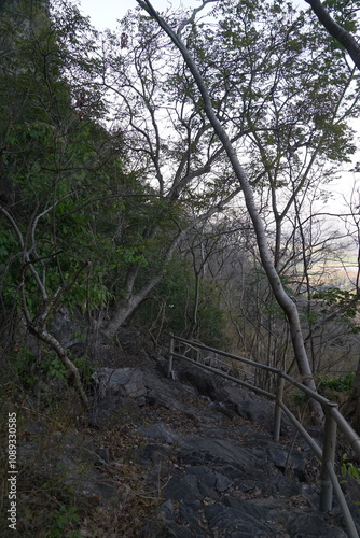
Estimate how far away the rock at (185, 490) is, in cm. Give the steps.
Edge pixels: (164, 495), (201, 495)
Real span ≈ 28.8 cm
Span in the image = 201 − 164 = 37 px
Focal length ≈ 470 px
Depth = focal length × real span ÷ span in the image = 470 × 28.8 ÷ 37 = 365.8 cm
